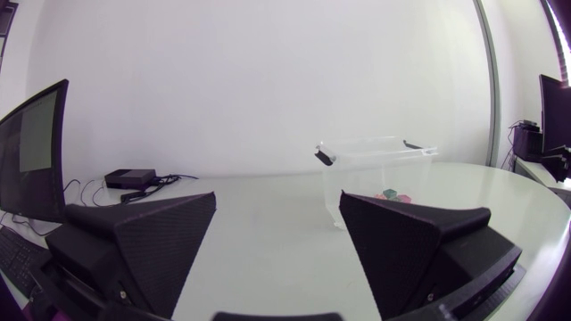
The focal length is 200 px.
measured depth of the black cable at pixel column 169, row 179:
30.6 inches
